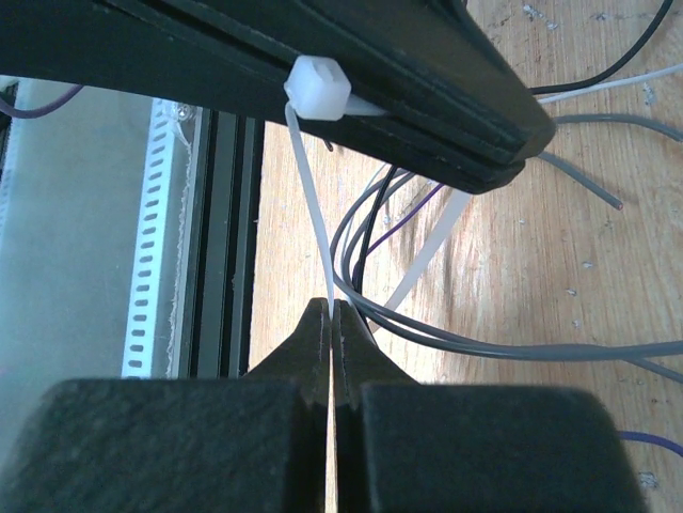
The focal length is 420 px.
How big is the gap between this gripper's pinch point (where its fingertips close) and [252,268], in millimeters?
117

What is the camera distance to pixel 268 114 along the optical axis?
0.082 m

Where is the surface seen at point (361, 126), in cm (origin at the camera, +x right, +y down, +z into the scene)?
(0.3, -2.5, 7.8)

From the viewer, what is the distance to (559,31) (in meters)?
0.172

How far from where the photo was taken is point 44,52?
7.3 centimetres

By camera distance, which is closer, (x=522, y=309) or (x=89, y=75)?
(x=89, y=75)

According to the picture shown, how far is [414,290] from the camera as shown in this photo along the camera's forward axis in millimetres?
190

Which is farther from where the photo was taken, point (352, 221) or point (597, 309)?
point (352, 221)

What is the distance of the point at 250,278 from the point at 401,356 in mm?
110

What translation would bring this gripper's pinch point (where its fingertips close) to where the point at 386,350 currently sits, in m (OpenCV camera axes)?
(0.025, 0.024, 0.045)

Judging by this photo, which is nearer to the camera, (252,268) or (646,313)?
(646,313)

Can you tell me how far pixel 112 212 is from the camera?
1.200 feet

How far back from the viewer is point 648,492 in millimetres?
131

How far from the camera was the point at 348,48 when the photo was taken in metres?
0.063

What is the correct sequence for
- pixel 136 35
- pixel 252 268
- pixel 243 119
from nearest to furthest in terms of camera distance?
pixel 136 35 < pixel 252 268 < pixel 243 119

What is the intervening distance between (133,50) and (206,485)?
0.233 ft

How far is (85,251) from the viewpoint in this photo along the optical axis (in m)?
0.384

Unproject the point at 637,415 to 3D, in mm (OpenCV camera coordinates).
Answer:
(96, 51, 136)

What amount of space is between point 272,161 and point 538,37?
0.510 ft

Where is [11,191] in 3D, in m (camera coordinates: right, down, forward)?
(-0.440, -0.089, 0.547)

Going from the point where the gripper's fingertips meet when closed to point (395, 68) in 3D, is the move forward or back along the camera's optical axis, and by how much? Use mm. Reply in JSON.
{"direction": "back", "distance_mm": 84}

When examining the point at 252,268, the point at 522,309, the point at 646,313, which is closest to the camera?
the point at 646,313

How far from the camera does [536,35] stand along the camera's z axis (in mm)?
178

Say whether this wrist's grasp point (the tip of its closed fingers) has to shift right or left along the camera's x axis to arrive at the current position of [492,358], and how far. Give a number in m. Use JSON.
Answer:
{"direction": "right", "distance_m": 0.064}

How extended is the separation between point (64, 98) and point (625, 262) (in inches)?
17.53

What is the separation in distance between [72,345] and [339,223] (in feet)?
0.978

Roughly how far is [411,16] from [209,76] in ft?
0.118
